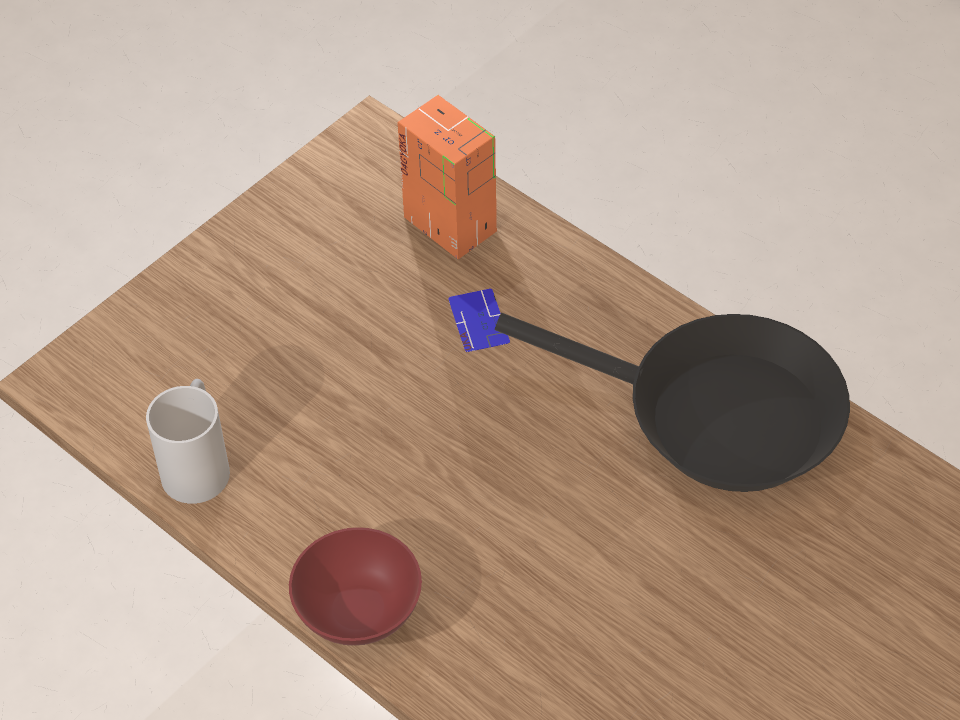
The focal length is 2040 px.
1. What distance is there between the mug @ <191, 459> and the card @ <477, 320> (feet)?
I get 1.3 ft.
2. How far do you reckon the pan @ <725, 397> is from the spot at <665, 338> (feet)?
About 0.3 ft.
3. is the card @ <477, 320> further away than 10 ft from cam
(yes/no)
No.
